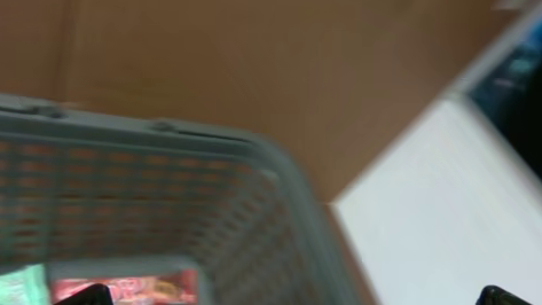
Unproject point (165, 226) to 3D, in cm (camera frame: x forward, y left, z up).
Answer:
(50.4, 14.1, -10.0)

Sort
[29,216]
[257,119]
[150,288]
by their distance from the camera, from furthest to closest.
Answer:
[257,119]
[150,288]
[29,216]

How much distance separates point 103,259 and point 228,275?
0.558 ft

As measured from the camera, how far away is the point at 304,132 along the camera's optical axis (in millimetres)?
640

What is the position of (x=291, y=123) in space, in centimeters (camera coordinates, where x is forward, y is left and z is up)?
(60.9, -3.4, 4.7)

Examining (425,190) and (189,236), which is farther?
(425,190)

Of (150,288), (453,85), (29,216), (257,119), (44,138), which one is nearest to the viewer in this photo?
(44,138)

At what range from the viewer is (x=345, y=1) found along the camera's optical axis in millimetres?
464

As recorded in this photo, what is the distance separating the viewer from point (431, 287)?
670 mm

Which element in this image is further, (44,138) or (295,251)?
(295,251)

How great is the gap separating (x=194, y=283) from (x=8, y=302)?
0.733ft

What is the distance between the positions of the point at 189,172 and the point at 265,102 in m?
0.17

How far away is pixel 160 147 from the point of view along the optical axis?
0.40m

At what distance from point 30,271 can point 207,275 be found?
0.23m

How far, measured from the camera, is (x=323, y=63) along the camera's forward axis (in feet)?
1.74

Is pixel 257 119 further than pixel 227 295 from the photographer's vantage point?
Yes

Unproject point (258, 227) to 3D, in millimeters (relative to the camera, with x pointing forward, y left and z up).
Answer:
(479, 16, -97)

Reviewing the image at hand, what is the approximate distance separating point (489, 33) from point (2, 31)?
65.3 centimetres

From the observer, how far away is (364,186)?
835 mm

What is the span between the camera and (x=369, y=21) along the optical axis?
499 millimetres

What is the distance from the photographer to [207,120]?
1.783ft

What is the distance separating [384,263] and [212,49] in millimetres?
564

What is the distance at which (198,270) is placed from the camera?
0.56 metres
